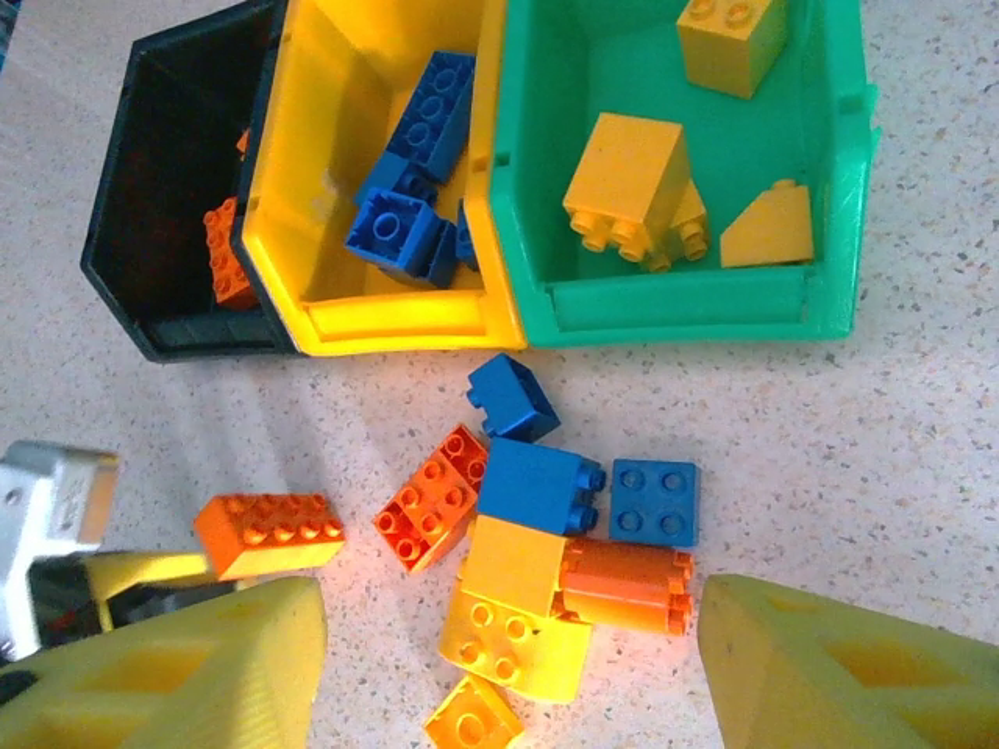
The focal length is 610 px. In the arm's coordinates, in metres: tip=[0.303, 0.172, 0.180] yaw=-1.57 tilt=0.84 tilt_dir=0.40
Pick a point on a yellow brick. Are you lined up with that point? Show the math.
Yellow brick: at (734, 39)
Where the gripper would land, going straight down: (669, 582)
Error right in the picture ≈ 0.046 m
Error up in the picture ≈ 0.205 m
Picture right, in the arm's axes = (cos(yaw), sin(yaw)) = (cos(-1.57), sin(-1.57)) = (0.001, -1.000)
Picture up, in the arm's axes = (-sin(yaw), cos(yaw)) = (1.000, 0.001)
Move = error right * picture right + error up * picture up = 0.046 * (0.001, -1.000) + 0.205 * (1.000, 0.001) = (0.205, -0.046) m
New position = tip + move = (0.303, 0.172) + (0.205, -0.046) = (0.508, 0.126) m
Distance to move = sqrt(0.205^2 + (-0.046)^2) = 0.210 m
Lined up (within 0.02 m)? 0.210 >= 0.02, so no
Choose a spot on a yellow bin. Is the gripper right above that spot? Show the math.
Yellow bin: at (351, 58)
Where the gripper would land, going straight down: (669, 582)
Error right in the picture ≈ -0.140 m
Error up in the picture ≈ 0.266 m
Picture right, in the arm's axes = (cos(yaw), sin(yaw)) = (cos(-1.57), sin(-1.57)) = (0.001, -1.000)
Picture up, in the arm's axes = (-sin(yaw), cos(yaw)) = (1.000, 0.001)
Move = error right * picture right + error up * picture up = -0.140 * (0.001, -1.000) + 0.266 * (1.000, 0.001) = (0.266, 0.140) m
New position = tip + move = (0.303, 0.172) + (0.266, 0.140) = (0.569, 0.312) m
Distance to move = sqrt(0.266^2 + 0.140^2) = 0.301 m
Lined up (within 0.02 m)? 0.301 >= 0.02, so no
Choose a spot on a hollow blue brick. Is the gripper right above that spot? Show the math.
Hollow blue brick: at (508, 390)
Where the gripper would land, going straight down: (669, 582)
Error right in the picture ≈ -0.059 m
Error up in the picture ≈ 0.076 m
Picture right, in the arm's axes = (cos(yaw), sin(yaw)) = (cos(-1.57), sin(-1.57)) = (0.001, -1.000)
Picture up, in the arm's axes = (-sin(yaw), cos(yaw)) = (1.000, 0.001)
Move = error right * picture right + error up * picture up = -0.059 * (0.001, -1.000) + 0.076 * (1.000, 0.001) = (0.076, 0.059) m
New position = tip + move = (0.303, 0.172) + (0.076, 0.059) = (0.379, 0.231) m
Distance to move = sqrt(0.076^2 + 0.059^2) = 0.096 m
Lined up (within 0.02 m)? 0.096 >= 0.02, so no
